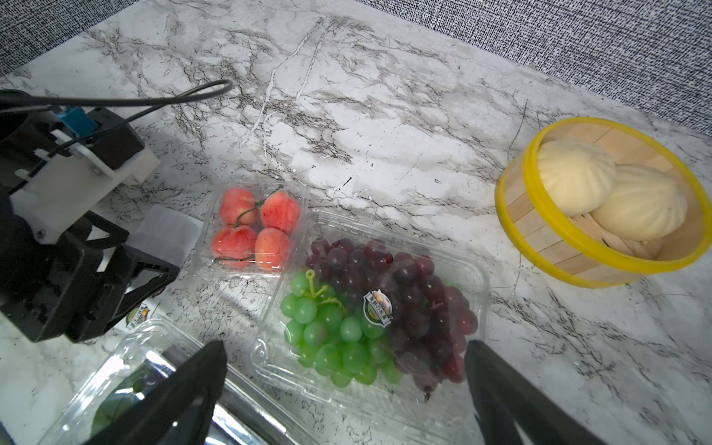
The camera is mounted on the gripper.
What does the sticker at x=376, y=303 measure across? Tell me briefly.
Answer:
The sticker at x=376, y=303: about 21 mm.
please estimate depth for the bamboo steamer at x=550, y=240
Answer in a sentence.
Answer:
The camera is 249 mm from the bamboo steamer at x=550, y=240.
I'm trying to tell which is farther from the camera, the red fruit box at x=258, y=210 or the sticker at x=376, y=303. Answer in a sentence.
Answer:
The red fruit box lies farther out.
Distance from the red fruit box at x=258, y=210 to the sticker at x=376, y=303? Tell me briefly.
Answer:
approx 156 mm
